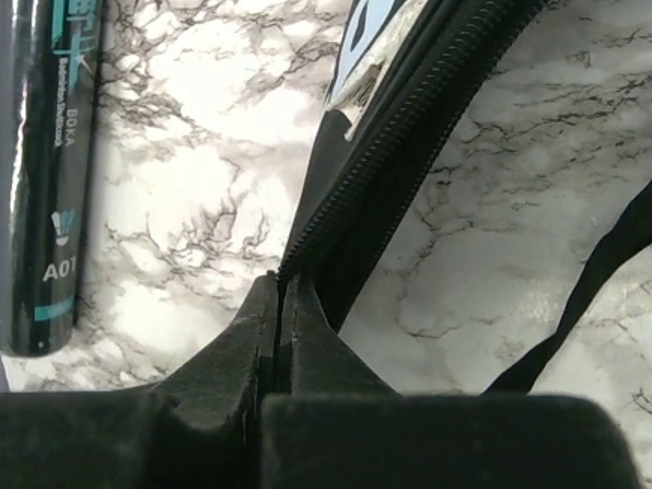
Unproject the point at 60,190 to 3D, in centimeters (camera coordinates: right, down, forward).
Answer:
(-19.9, -4.1, 43.5)

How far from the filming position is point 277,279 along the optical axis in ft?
0.468

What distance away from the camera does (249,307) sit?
12.2cm

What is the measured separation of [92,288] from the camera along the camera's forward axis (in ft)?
1.639

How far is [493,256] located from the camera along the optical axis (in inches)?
11.34

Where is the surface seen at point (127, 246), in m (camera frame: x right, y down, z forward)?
(-0.155, 0.001, 0.457)

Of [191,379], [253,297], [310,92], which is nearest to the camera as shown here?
[191,379]

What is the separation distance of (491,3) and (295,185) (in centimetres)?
24.5

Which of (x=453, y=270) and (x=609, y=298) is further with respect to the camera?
(x=453, y=270)

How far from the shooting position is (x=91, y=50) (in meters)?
0.402

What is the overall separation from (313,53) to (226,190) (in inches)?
4.33

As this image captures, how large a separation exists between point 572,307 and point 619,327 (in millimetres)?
20

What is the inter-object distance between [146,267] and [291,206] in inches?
6.12

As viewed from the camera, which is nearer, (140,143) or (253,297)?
(253,297)

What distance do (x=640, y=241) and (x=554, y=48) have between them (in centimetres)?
8.9

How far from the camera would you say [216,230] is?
0.396 m

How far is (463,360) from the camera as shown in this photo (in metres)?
0.311

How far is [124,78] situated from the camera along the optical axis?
416mm

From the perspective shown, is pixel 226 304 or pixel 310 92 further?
pixel 226 304

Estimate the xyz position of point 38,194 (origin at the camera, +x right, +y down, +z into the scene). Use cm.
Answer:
(-21.2, -3.7, 42.8)

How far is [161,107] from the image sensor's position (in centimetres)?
40.0

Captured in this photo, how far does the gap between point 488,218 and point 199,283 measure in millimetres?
217

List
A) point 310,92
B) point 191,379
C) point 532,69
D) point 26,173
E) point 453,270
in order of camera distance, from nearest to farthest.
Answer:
point 191,379 → point 532,69 → point 453,270 → point 310,92 → point 26,173
